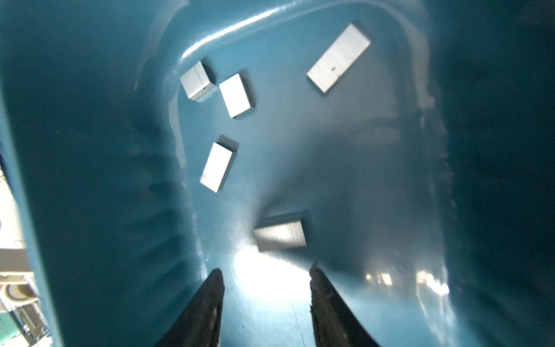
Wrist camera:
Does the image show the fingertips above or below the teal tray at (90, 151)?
Below.
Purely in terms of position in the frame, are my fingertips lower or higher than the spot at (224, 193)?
Lower.
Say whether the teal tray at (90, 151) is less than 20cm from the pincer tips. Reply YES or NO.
YES.
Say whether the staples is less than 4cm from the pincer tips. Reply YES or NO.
YES.
